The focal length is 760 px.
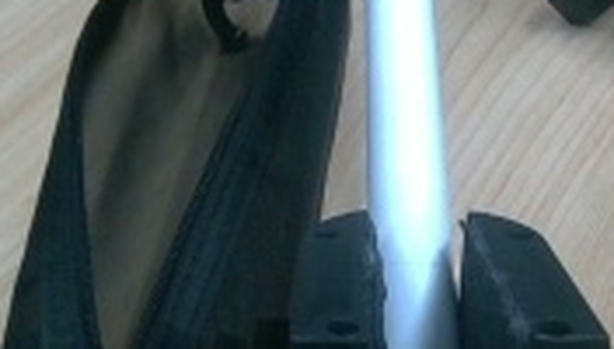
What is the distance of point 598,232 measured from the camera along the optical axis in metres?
0.252

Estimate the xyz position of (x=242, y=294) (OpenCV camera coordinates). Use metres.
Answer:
(-0.015, 0.029, 0.178)

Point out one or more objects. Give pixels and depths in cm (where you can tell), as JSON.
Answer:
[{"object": "pale grey cylindrical rod", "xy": [399, 134], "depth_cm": 11.9}, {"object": "open zip", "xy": [183, 165]}]

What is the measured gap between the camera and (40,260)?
0.183 meters

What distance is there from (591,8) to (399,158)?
9.15 inches

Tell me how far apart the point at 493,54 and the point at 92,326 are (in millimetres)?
214

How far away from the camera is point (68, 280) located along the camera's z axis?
176 mm

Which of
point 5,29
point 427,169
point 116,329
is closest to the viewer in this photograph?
point 427,169

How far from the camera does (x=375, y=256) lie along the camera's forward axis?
0.098 m

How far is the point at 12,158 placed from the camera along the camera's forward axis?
12.03 inches

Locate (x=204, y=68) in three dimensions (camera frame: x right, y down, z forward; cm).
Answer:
(-4.2, -4.3, 32.5)

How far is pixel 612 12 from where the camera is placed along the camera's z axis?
332 mm

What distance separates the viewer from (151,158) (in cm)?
25.6

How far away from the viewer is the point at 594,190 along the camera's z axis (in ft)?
0.870

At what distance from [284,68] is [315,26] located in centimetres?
2.8

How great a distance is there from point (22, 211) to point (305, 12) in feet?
0.435

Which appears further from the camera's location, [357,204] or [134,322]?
[357,204]

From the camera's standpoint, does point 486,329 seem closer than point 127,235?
Yes
